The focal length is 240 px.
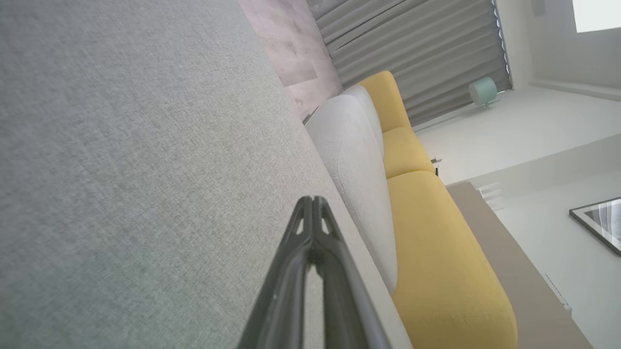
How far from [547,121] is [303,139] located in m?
2.65

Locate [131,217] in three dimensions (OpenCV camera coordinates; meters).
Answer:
(-0.090, 0.017, 0.116)

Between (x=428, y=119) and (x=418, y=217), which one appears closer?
(x=418, y=217)

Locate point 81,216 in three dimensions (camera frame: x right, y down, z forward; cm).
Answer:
(-10.0, 1.4, 9.9)

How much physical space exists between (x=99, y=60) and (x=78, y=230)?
0.308 ft

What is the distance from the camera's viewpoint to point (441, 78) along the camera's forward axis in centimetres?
311.8

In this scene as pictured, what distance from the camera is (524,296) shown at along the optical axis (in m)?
0.94

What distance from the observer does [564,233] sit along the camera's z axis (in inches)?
52.59

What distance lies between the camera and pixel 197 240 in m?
0.14

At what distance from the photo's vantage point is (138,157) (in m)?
0.13

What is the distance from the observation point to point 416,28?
2935 mm

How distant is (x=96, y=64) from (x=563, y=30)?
3.63m

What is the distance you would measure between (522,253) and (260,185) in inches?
56.18

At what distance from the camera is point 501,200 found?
1731 millimetres

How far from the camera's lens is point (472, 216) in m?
1.45

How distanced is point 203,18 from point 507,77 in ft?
13.14

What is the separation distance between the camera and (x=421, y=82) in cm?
319.5

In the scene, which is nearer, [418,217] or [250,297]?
[250,297]

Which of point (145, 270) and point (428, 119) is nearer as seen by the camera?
point (145, 270)

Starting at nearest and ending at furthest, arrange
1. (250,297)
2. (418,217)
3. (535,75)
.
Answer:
(250,297) < (418,217) < (535,75)

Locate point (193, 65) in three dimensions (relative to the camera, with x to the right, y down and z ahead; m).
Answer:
(-0.095, -0.097, 0.190)

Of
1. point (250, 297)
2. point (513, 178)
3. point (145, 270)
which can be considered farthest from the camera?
point (513, 178)

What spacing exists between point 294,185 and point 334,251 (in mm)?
200
